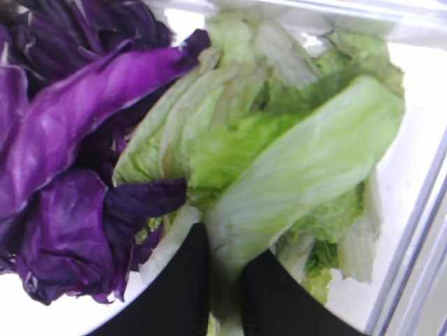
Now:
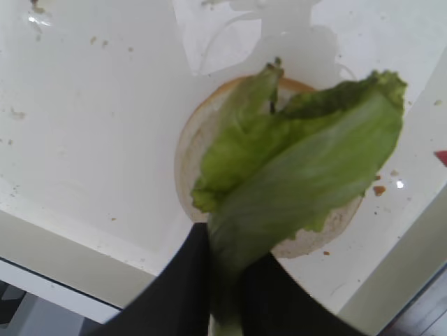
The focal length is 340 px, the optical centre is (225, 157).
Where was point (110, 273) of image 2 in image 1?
out of view
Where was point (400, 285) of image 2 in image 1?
out of view
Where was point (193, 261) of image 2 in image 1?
on the gripper
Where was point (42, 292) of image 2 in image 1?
out of view
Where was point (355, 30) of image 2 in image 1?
out of view
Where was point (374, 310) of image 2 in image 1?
out of view
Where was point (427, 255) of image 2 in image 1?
out of view
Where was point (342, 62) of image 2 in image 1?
out of view
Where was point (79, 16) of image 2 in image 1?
out of view
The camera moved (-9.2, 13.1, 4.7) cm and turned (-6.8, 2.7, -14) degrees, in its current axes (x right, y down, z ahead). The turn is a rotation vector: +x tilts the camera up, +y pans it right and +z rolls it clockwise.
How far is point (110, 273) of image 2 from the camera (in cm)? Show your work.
In image 1: out of view, so can't triangulate
Depth by eye ≈ 21.4 cm
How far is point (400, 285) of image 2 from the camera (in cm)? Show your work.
In image 1: out of view, so can't triangulate
Depth by eye ≈ 17.8 cm
